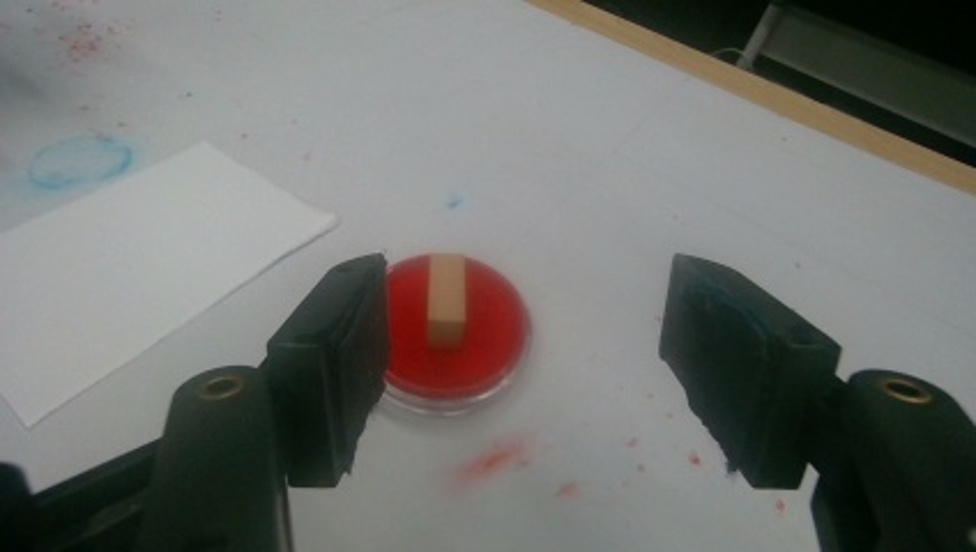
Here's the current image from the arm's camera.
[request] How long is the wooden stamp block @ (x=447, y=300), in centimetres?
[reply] 3.9 centimetres.
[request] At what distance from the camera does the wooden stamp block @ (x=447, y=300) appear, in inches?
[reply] 7.9 inches.
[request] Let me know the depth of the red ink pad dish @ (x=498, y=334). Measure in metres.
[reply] 0.222 metres.
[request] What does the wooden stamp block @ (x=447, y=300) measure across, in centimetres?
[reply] 1.6 centimetres.
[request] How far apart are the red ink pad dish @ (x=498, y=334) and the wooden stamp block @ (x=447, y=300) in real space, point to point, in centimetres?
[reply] 3.4 centimetres.
